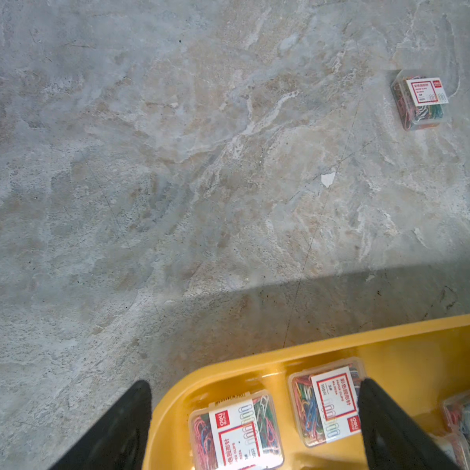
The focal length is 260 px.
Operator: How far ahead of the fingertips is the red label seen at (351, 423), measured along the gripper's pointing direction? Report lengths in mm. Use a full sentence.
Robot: The approach-axis offset between the TCP and the red label seen at (351, 423) is 65 millimetres.
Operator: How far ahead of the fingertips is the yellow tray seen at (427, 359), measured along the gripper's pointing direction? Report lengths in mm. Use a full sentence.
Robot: The approach-axis offset between the TCP and the yellow tray seen at (427, 359) is 121 millimetres.
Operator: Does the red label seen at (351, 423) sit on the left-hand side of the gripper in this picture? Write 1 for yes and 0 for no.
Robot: 0
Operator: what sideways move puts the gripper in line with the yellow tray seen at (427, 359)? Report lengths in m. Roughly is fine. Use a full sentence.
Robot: The off-center distance of the yellow tray seen at (427, 359) from the gripper centerline is 0.17 metres to the right.
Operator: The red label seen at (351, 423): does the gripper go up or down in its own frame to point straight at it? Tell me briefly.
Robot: It's down.
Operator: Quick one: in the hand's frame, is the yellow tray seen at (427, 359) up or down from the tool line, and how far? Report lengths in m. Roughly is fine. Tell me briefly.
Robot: It's 0.13 metres down.
